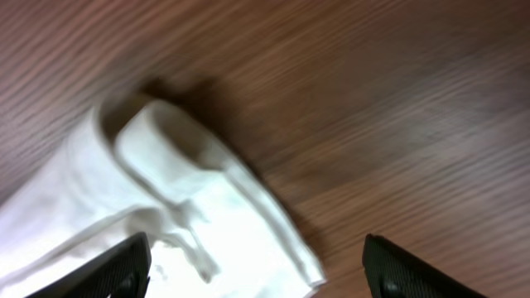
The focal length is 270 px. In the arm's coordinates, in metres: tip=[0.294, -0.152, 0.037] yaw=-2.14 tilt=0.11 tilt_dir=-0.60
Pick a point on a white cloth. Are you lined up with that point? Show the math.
White cloth: pixel (159, 182)
Where the gripper would land: (262, 188)
Offset right in the picture ≈ -0.048 m
Offset up in the picture ≈ 0.008 m
Picture right, in the arm's axes = (cos(yaw), sin(yaw)) = (cos(-2.14), sin(-2.14)) = (-0.539, -0.842)
Picture up, in the arm's axes = (-sin(yaw), cos(yaw)) = (0.842, -0.539)
Move = offset right * picture right + offset up * picture up = -0.048 * (-0.539, -0.842) + 0.008 * (0.842, -0.539) = (0.033, 0.036) m
Goal = tip + move = (0.294, -0.152) + (0.033, 0.036) = (0.327, -0.116) m
Length of the move = sqrt(0.033^2 + 0.036^2) = 0.049 m
Lined up (within 0.02 m)? 0.049 >= 0.02, so no
